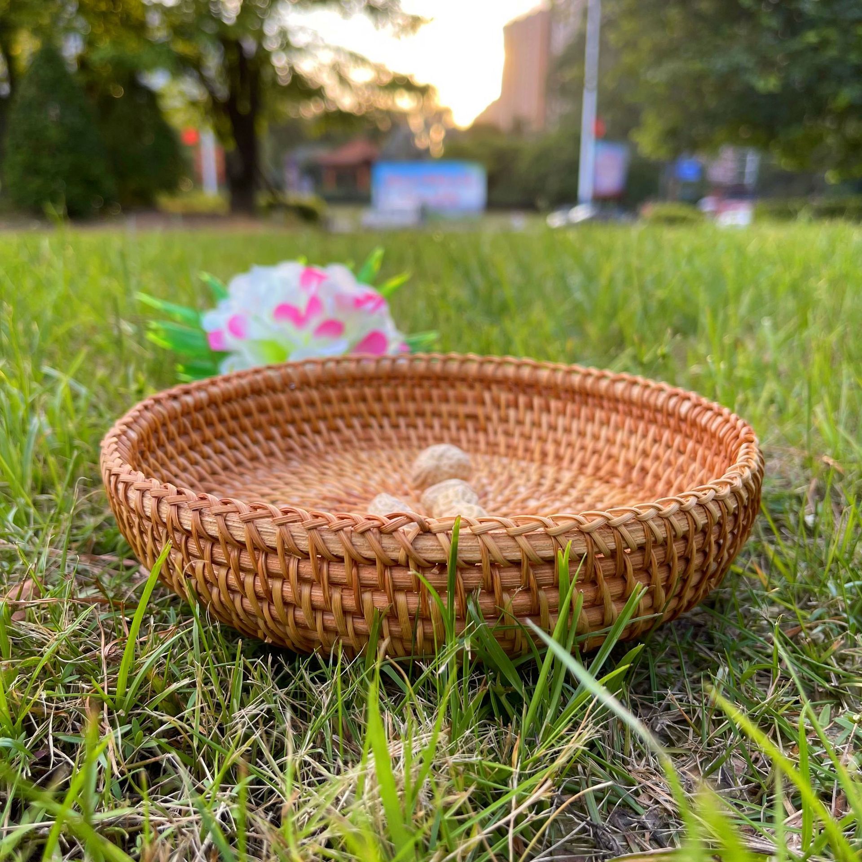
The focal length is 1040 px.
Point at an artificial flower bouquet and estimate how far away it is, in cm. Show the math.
Position in the image: (285, 318)
Opposite edges: (148, 334), (435, 334)
Apparent size = 435 - 148 = 287 px
Real size: about 12.7 cm
Distance = focal length * real size / apparent size = 1040 * 12.7 / 287 = 46.0 cm
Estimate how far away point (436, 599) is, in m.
0.275
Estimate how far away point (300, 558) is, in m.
0.283
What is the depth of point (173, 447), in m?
0.386
